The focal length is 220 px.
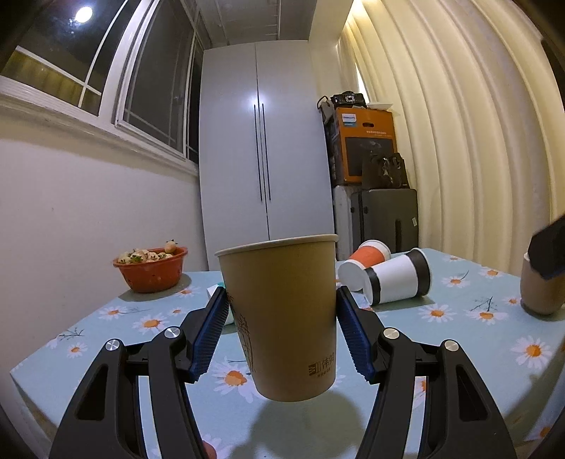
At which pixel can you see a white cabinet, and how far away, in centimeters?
(265,148), 155.5 centimeters

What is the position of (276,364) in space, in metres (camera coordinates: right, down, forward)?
(-0.003, 0.062, 0.093)

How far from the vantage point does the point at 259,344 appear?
95mm

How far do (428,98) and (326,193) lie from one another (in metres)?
1.020

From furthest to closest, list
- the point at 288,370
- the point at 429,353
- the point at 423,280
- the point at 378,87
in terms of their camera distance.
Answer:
the point at 378,87 > the point at 423,280 > the point at 288,370 > the point at 429,353

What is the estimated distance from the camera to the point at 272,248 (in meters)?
0.090

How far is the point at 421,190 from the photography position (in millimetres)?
1078

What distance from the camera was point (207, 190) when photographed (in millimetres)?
1576

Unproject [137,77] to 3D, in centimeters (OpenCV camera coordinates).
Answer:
(-75.2, -82.1, 70.2)

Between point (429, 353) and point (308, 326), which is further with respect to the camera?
point (308, 326)

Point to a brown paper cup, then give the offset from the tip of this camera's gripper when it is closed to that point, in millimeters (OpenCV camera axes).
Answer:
(282, 314), offset (0, -1, -40)

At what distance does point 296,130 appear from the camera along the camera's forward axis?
5.066 feet

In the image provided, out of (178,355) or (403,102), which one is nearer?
(178,355)

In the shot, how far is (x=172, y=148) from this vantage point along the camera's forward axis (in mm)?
1233

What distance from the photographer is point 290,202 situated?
1610 mm

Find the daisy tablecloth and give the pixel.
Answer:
(459,339)

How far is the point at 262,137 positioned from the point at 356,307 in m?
1.660

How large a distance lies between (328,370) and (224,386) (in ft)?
0.361

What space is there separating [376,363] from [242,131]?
5.689ft

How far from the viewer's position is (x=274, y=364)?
0.093m
